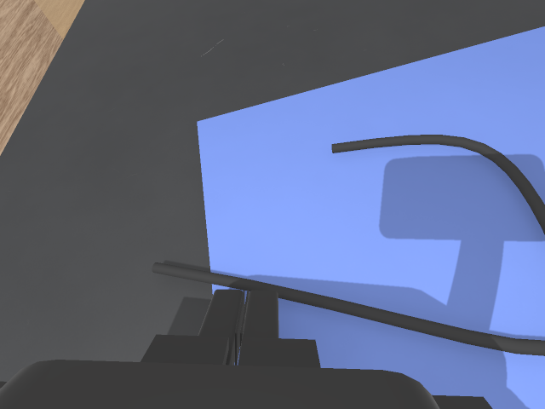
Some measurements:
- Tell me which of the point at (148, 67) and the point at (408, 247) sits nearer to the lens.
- The point at (408, 247).
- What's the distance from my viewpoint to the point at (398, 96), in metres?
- 0.203m.
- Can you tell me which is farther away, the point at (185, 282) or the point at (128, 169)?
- The point at (128, 169).
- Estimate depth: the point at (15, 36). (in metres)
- 0.601m.
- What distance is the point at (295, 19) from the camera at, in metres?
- 0.275m.
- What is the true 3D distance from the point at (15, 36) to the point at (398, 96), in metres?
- 0.729m.
